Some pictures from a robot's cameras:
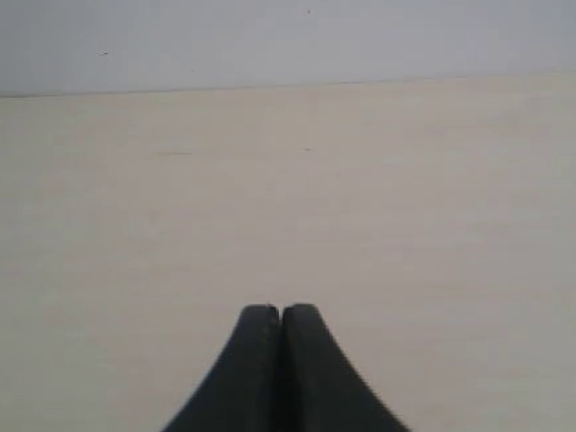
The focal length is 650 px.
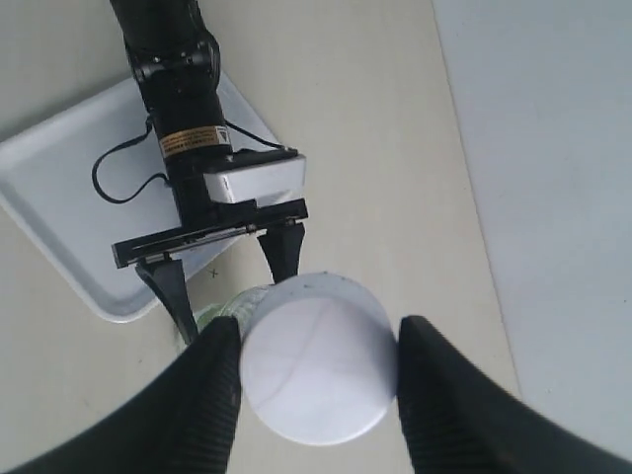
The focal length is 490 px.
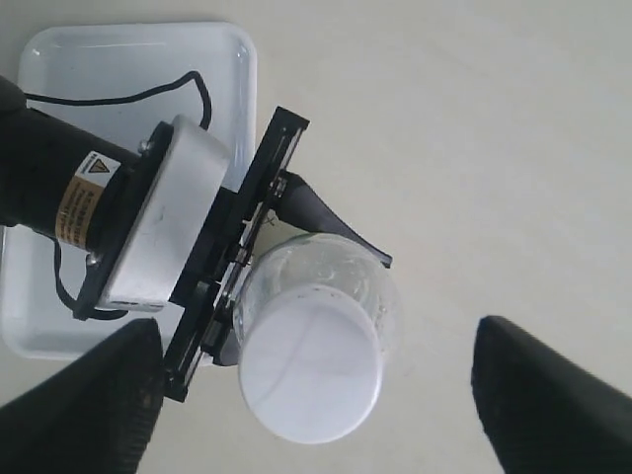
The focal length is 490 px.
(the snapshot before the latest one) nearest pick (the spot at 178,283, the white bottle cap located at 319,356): the white bottle cap located at 319,356
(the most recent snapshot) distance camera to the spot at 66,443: 76 mm
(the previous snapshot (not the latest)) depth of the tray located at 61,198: 450 mm
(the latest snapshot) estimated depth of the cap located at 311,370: 129 mm
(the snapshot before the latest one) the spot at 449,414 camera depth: 81 mm
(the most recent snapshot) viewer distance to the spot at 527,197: 349 mm
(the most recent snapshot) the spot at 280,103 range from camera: 375 mm
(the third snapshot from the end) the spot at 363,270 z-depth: 438 mm
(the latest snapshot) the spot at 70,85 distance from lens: 394 mm
